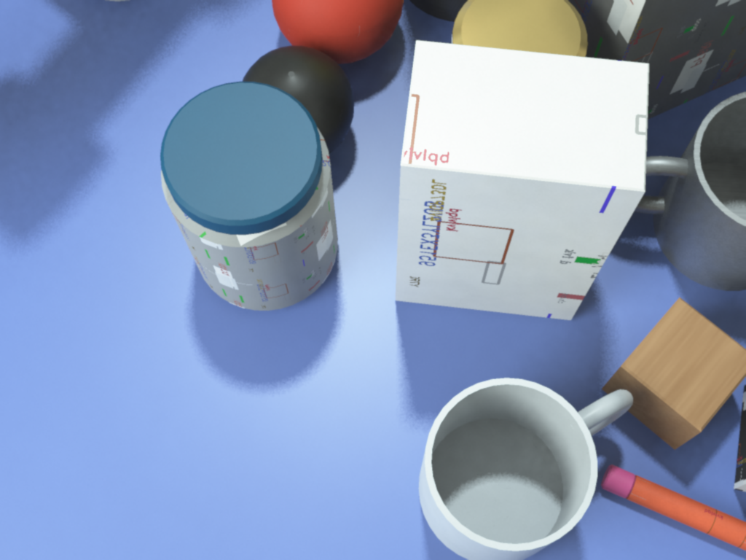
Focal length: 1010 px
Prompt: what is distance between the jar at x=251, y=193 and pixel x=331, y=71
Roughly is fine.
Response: 12 centimetres.

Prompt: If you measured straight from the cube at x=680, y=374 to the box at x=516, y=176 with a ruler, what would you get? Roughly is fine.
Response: 16 centimetres.

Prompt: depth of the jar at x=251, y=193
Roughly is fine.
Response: 46 centimetres.

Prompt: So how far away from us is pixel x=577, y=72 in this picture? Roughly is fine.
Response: 43 centimetres.

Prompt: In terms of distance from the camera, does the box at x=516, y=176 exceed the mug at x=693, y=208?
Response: Nope.

